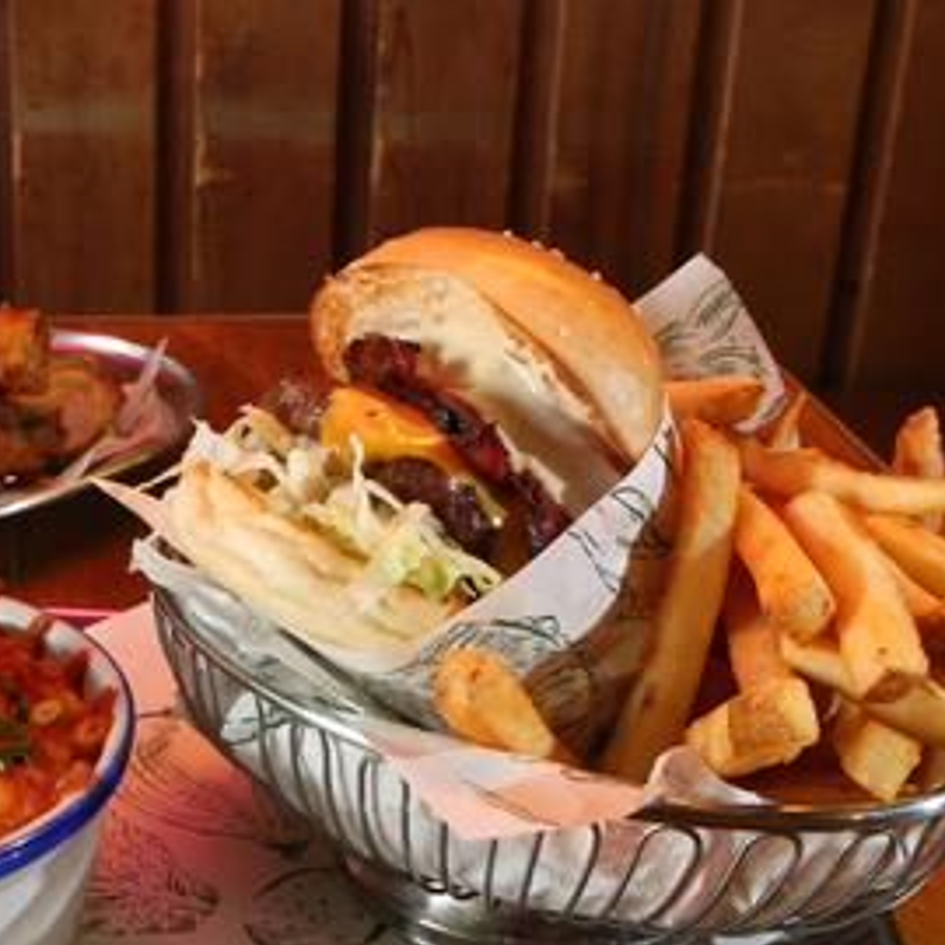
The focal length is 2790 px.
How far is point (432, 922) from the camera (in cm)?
64.3
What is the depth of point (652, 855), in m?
0.577
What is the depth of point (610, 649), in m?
0.630
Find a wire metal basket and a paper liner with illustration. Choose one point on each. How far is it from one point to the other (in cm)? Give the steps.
Wire metal basket: pixel (565, 869), depth ≈ 58.6 cm
Paper liner with illustration: pixel (572, 687), depth ≈ 62.7 cm
Offset across the image ≈ 3.8 cm
Depth offset = 62.7 − 58.6 = 4.1 cm
Distance = √(offset across the image² + depth offset²) = √(3.8² + 4.1²) = 5.6 cm
